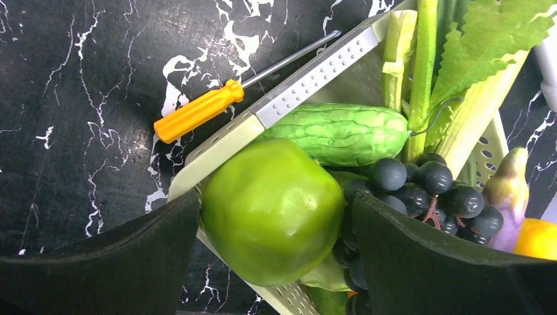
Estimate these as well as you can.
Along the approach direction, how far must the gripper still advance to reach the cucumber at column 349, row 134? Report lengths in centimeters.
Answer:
About 3.7 centimeters
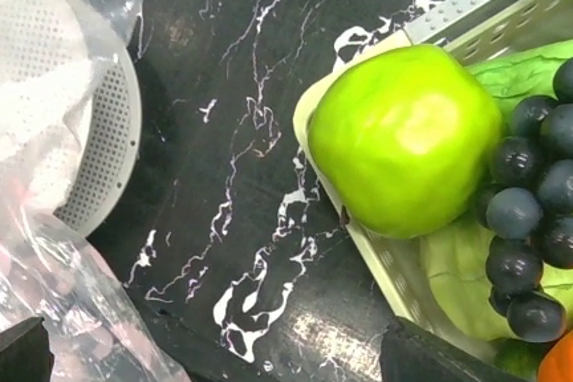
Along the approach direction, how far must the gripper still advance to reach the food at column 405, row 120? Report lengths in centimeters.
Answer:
About 9.4 centimeters
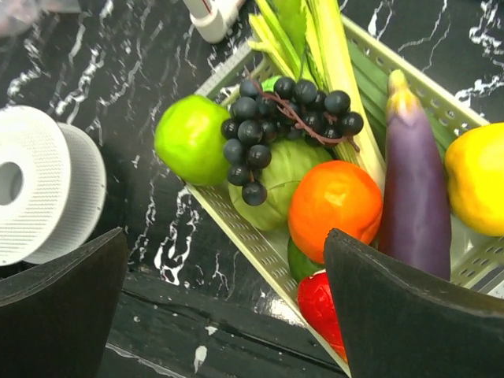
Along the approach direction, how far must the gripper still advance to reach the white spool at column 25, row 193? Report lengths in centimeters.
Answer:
About 18.1 centimeters
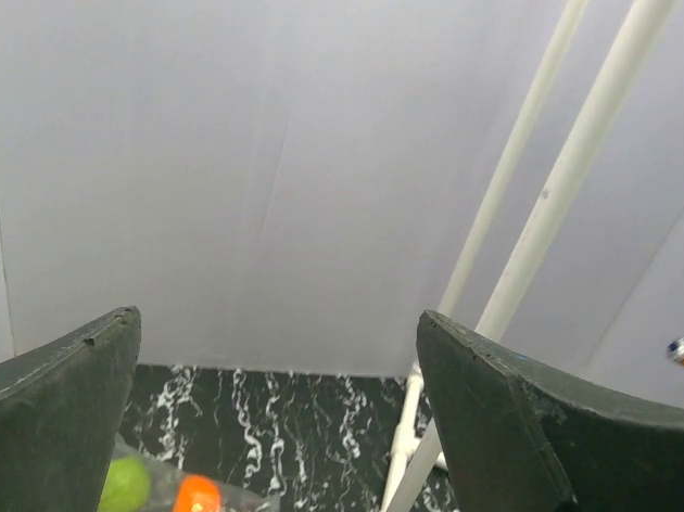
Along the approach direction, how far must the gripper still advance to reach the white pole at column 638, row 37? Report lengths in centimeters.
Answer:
About 23.2 centimeters
